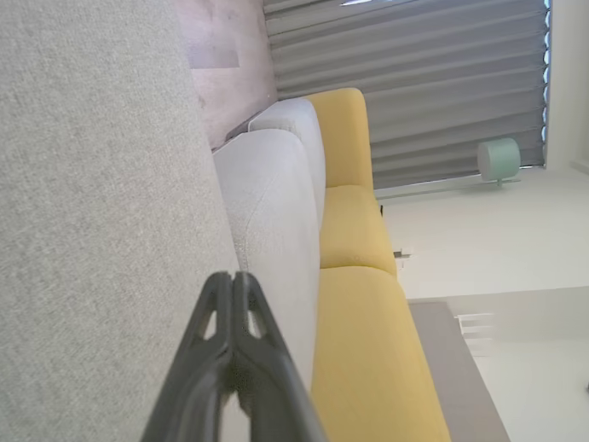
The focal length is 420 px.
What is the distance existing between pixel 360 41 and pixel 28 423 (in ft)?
12.110

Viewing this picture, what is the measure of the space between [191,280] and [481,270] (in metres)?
2.187

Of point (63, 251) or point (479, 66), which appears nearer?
point (63, 251)

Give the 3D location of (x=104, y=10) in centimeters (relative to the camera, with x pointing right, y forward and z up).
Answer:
(-10.6, 22.7, 11.9)

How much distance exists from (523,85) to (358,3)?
1407mm

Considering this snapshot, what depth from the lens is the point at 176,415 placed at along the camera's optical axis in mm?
60

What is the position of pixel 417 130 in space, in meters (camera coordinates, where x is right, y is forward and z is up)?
(0.984, 3.650, 0.737)

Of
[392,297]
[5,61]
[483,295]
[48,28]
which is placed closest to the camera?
[5,61]

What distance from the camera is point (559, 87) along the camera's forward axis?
3.461 metres

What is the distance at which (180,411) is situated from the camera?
0.199 ft

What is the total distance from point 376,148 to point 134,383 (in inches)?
144.45

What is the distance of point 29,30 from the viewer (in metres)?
0.161

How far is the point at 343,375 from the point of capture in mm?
1140

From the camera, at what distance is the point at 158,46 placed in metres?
0.300

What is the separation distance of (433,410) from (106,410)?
1049 mm

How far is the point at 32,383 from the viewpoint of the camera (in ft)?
0.440

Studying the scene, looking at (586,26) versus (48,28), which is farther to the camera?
(586,26)

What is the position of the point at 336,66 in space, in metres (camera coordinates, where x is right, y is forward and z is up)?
(0.321, 3.531, 1.244)

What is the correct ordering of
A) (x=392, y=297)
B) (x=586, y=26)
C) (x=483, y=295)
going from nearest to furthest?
(x=392, y=297) < (x=483, y=295) < (x=586, y=26)

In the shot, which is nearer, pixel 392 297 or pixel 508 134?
pixel 392 297

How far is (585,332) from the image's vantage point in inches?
79.27

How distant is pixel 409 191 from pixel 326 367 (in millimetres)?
2695

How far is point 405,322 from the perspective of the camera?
4.659 ft
